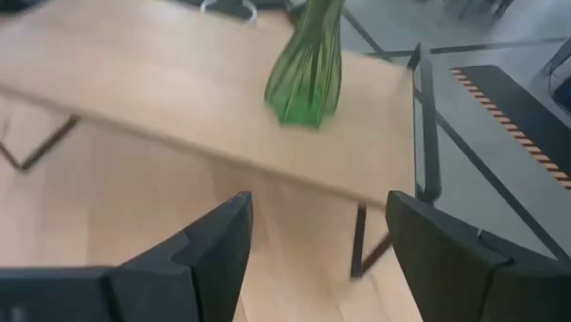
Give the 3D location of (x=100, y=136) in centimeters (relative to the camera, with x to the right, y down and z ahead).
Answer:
(-24.6, -3.2, 40.4)

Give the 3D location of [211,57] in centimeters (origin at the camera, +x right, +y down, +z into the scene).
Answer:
(-7.5, -10.4, 30.7)

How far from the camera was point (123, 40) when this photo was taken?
0.30 meters

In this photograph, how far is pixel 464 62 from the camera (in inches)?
94.63

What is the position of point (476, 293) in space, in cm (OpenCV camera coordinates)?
(3.8, 2.6, 6.0)

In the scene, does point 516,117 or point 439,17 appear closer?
point 516,117

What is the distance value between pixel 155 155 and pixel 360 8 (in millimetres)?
2769

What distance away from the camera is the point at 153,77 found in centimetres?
27.5

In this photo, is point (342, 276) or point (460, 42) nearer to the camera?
point (342, 276)

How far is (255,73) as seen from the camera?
30.2 centimetres

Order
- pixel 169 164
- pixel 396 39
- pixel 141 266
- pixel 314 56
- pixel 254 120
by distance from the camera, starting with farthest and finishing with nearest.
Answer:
pixel 396 39
pixel 169 164
pixel 254 120
pixel 314 56
pixel 141 266

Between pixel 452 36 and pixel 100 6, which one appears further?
pixel 452 36

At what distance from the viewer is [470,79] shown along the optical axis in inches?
89.35

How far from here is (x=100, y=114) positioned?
0.784 ft

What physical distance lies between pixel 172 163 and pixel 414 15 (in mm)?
3028

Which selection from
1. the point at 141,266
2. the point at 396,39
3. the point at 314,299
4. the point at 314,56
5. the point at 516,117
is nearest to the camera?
the point at 141,266

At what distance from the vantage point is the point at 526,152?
6.067 ft

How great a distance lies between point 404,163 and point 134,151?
33.1 cm

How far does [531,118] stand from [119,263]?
8.523 feet

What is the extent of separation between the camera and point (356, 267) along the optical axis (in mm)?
356

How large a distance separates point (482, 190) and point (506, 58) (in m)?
1.61

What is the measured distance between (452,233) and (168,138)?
21.2 cm

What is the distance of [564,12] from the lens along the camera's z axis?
334.6 cm
